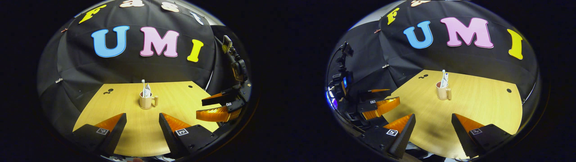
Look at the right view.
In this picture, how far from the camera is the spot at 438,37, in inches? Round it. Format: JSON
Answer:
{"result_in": 19}
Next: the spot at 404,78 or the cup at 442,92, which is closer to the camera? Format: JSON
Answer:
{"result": "cup at 442,92"}
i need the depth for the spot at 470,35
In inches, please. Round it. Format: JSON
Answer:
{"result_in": 14}
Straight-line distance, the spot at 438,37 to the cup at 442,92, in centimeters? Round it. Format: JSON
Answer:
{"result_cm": 49}
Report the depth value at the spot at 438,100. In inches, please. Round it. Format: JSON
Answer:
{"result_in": 19}
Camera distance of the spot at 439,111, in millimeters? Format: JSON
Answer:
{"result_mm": 401}
